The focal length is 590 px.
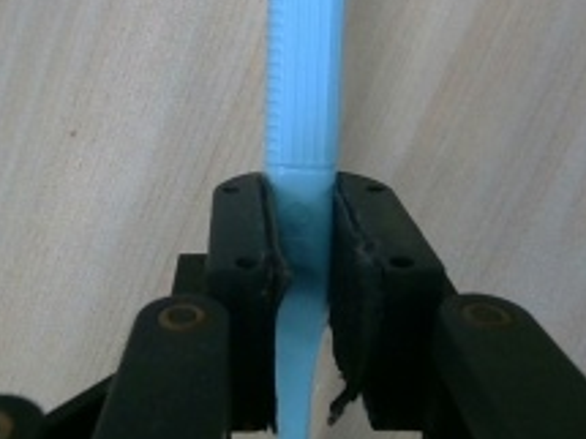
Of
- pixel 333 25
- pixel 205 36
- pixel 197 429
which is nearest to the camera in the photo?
pixel 197 429

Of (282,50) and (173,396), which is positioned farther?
(282,50)

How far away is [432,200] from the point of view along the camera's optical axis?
0.469 feet

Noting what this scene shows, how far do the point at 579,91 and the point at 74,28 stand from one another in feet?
0.386

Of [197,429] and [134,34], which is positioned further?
[134,34]

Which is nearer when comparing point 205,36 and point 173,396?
point 173,396

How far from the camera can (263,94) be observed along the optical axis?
0.453 ft

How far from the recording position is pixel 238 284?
7.1cm

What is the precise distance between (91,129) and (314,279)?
77 mm

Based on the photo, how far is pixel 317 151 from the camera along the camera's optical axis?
0.089 metres

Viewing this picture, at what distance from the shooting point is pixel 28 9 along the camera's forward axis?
0.442 ft

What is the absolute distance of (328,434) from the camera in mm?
158

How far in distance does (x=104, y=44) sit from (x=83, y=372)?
0.281 ft

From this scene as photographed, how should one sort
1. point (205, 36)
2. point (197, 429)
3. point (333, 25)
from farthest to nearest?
1. point (205, 36)
2. point (333, 25)
3. point (197, 429)

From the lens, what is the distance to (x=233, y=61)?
0.136 metres

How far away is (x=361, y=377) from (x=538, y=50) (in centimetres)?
9.4

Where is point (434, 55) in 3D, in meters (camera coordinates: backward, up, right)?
(-0.135, 0.037, 0.032)

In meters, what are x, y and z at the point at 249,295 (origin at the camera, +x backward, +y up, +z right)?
(-0.072, -0.009, -0.005)

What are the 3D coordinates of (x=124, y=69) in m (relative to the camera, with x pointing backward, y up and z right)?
(-0.138, 0.036, -0.041)

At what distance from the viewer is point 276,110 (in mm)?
88

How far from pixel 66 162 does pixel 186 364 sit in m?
0.099

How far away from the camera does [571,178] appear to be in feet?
0.461

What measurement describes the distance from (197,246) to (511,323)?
0.300ft
